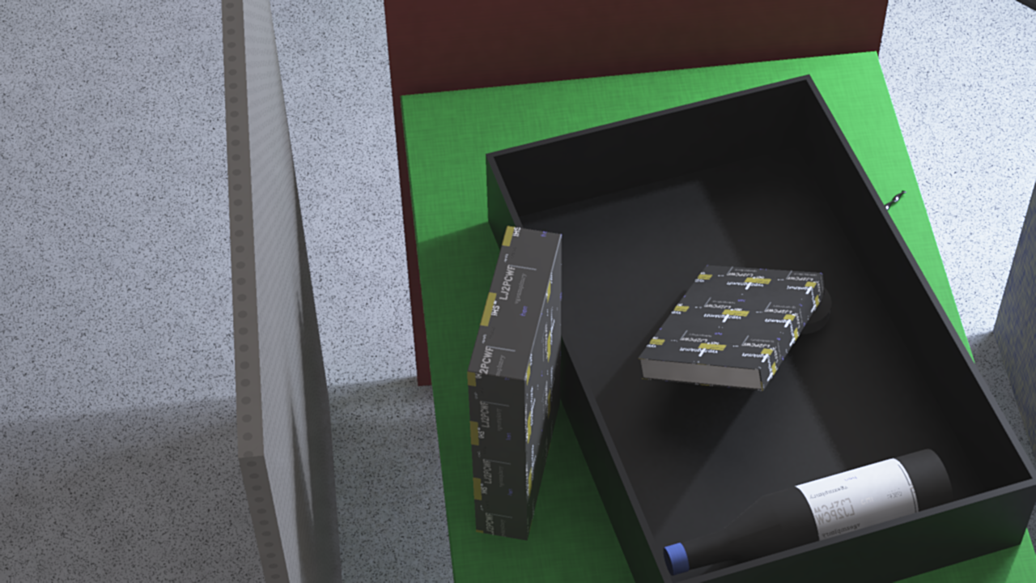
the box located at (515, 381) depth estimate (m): 1.92
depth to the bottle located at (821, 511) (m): 2.07
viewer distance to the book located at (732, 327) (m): 2.20
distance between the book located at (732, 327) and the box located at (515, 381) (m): 0.37
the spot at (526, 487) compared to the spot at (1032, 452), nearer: spot at (526, 487)
